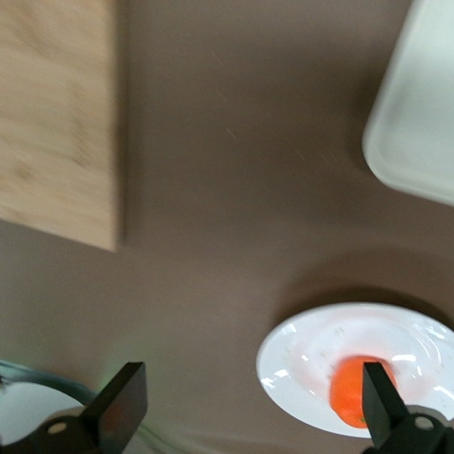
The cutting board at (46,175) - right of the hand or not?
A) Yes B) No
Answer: B) No
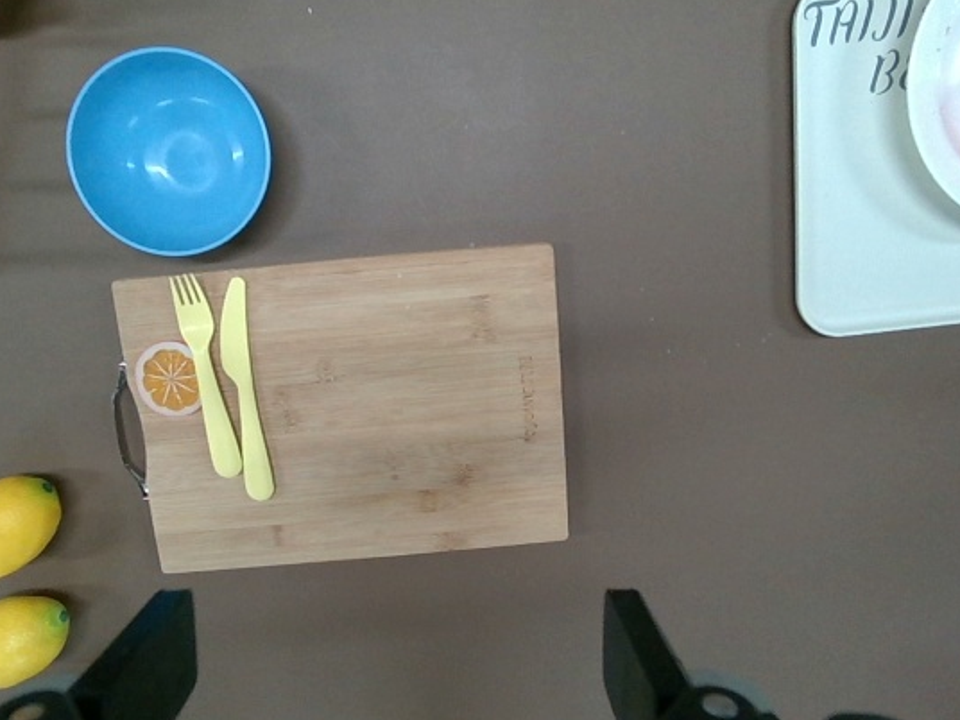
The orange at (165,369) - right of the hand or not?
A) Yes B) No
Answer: B) No
